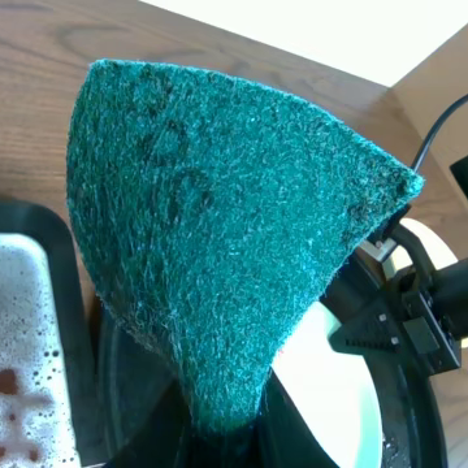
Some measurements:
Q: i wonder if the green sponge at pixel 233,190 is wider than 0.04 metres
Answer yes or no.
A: yes
